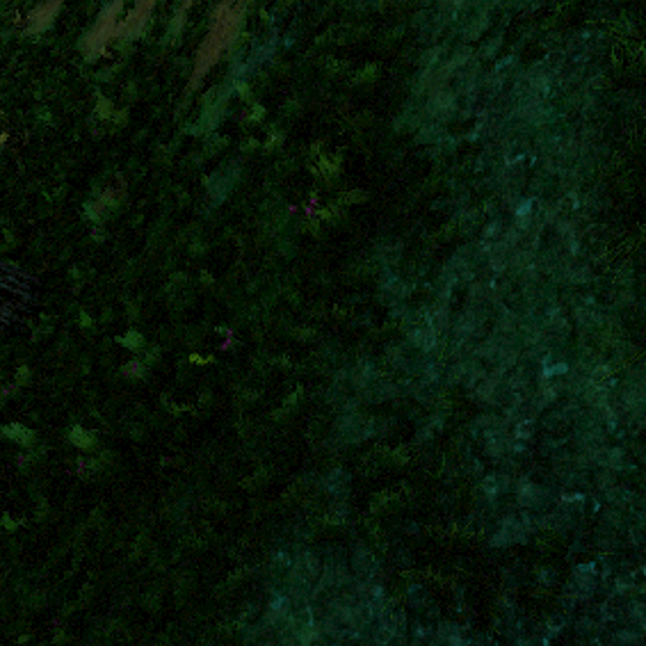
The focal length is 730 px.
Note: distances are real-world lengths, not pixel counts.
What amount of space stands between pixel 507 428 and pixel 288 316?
6.55 ft

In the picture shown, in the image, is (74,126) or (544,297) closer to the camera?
(544,297)

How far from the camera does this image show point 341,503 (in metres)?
4.17

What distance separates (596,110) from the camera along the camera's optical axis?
4.04 metres

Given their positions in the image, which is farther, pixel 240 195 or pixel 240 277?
pixel 240 195

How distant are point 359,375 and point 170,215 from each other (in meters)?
3.74

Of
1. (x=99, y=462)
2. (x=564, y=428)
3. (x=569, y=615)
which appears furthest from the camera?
(x=99, y=462)

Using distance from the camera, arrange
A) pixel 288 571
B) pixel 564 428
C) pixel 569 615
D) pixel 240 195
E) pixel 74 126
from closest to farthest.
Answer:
pixel 569 615 < pixel 564 428 < pixel 288 571 < pixel 240 195 < pixel 74 126

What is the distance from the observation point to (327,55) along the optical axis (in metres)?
5.92

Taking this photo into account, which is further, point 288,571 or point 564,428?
point 288,571

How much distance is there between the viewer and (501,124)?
446cm

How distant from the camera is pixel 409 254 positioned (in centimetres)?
455

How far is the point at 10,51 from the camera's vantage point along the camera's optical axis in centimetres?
1600

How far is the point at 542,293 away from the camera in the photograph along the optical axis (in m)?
3.88

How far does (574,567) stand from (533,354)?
1.09m

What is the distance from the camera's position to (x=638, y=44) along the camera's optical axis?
3951 mm

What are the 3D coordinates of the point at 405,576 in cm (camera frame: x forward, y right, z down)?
(361, 43, 132)

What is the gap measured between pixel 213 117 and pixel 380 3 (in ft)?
8.03

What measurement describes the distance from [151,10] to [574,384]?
10053 millimetres

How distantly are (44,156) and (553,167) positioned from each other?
1058 centimetres

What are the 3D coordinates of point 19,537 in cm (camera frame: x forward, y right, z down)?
(601, -263, 186)

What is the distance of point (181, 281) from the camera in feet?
21.3

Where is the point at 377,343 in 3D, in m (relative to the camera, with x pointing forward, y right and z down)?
(4.47, 0.33, 0.16)
